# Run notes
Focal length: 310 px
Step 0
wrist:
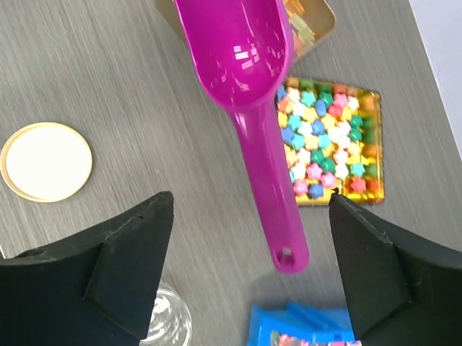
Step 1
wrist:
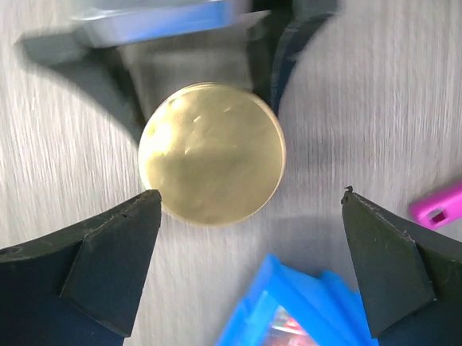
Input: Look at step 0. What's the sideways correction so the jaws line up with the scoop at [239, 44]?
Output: For the fingers to line up with the scoop at [239, 44], the hand should shift 0.3 inches left.
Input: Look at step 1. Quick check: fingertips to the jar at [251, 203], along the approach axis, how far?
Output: For the fingertips to be even with the jar at [251, 203], the arm must advance 0.7 inches.
